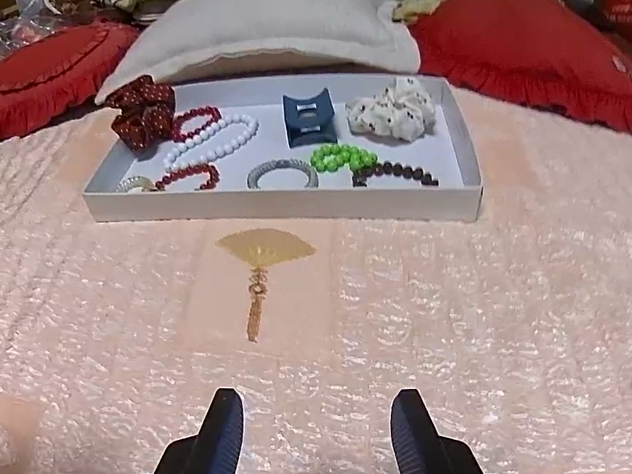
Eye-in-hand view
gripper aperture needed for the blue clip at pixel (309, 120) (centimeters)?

Just about 4.7 cm.

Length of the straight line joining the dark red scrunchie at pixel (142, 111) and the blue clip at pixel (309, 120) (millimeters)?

Looks like 185 mm.

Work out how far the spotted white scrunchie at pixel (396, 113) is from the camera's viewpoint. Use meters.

It's about 0.391 m away.

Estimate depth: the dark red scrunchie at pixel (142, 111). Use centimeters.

43.2 cm, roughly.

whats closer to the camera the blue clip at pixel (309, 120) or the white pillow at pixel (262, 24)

Should be the blue clip.

